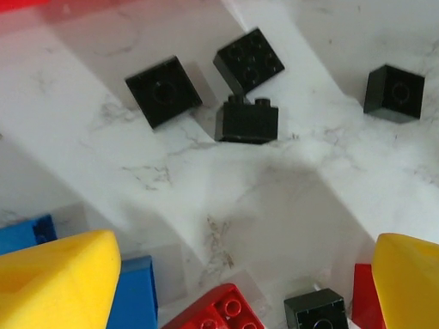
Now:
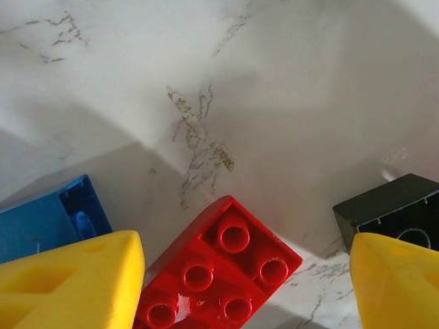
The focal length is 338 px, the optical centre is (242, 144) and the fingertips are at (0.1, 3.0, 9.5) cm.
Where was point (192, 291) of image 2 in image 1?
out of view
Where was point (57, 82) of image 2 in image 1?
[150, 201]
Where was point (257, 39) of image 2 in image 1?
[259, 198]
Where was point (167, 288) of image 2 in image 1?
out of view
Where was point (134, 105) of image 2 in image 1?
[187, 221]
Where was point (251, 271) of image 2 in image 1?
out of view
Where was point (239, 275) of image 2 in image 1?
out of view
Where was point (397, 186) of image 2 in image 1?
[319, 294]
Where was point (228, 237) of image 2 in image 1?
[229, 306]
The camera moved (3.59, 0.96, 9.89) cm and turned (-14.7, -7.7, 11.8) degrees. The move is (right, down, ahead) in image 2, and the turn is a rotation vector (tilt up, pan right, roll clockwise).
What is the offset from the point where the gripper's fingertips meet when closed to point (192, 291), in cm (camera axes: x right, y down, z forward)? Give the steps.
Match in image 1: out of view, so can't triangulate
Estimated depth ≈ 10.2 cm
Right of the camera = (x - centre x) × depth / focal length = (192 - 242) × 10.2 / 338 = -1.5 cm
Down from the camera = (y - centre y) × depth / focal length = (291 - 144) × 10.2 / 338 = 4.4 cm
Offset = (right, down, depth) - fingertips = (-1.5, 4.4, 10.2) - (0.1, 3.0, 9.5) = (-1.6, 1.4, 0.7) cm
Would the fingertips close on that exact spot? maybe
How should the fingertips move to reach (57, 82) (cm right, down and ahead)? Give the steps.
Match in image 1: (150, 201)
Lens distortion: small
Corrected for the turn = (150, 201) rotated by (14.7, 7.7, -11.8) degrees = (202, 126)
Parallax in x = 202 - 57 = 145 px
Pixels from centre = 202 - 242 = -40 px
Depth = (focal length × move right - pixels from centre × move ahead) / parallax = (338 × 3.59 - (-40) × 9.89) / 145 = (1213.42 - (-395.6)) / 145 = 1609.02 / 145 = 11.1 cm
Right of the camera = (x - centre x) × depth / focal length = (57 - 242) × 11.1 / 338 = -6.1 cm
Down from the camera = (y - centre y) × depth / focal length = (82 - 144) × 11.1 / 338 = -2.0 cm
Offset = (right, down, depth) - fingertips = (-6.1, -2.0, 11.1) - (0.1, 3.0, 9.5) = (-6.2, -5.0, 1.6) cm
Would the fingertips close on that exact spot? no
